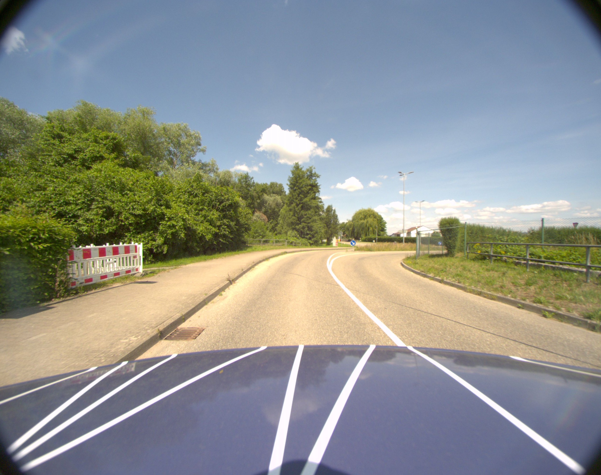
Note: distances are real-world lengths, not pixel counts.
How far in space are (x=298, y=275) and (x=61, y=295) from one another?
22.0ft

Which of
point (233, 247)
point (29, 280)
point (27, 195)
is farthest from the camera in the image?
point (233, 247)

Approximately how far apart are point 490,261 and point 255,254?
14925mm

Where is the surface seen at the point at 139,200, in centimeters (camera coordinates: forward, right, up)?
(1049, -806, 195)

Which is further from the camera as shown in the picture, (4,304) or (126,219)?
(126,219)

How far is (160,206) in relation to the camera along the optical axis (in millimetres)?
12377

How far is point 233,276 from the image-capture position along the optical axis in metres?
8.29

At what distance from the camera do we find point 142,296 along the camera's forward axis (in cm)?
538

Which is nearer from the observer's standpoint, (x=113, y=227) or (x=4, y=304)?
(x=4, y=304)

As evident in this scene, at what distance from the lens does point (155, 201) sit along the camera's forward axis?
11962 mm

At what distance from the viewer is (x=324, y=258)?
53.2ft

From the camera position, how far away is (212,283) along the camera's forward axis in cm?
701

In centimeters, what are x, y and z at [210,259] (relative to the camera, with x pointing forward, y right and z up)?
(1267, -547, -120)

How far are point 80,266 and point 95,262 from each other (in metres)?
0.36

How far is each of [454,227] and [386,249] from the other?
11873mm

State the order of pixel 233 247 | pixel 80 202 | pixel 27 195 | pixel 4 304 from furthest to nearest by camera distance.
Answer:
1. pixel 233 247
2. pixel 27 195
3. pixel 80 202
4. pixel 4 304

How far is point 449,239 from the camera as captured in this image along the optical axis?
13.0 meters

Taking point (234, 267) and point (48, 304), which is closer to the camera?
point (48, 304)

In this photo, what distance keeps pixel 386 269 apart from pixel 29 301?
468 inches

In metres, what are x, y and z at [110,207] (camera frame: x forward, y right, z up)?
(9.64, -8.74, 1.47)

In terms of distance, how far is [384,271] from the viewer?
10159 millimetres

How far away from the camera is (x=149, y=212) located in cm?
1021

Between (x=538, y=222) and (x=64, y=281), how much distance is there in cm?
1672
